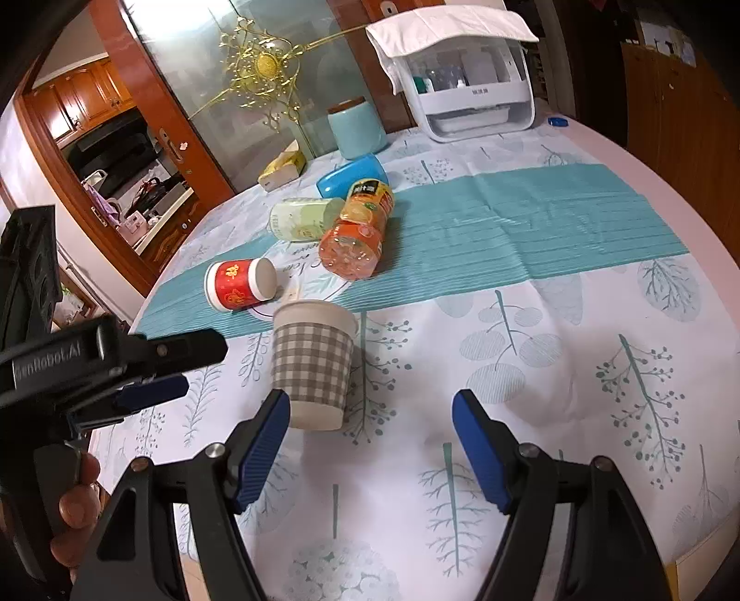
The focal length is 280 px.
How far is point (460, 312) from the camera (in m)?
0.236
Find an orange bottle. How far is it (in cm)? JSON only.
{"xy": [350, 249], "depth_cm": 27.0}
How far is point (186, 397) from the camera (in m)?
0.293
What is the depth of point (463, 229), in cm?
30.0
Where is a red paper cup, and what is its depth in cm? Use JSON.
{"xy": [237, 285], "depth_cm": 30.9}
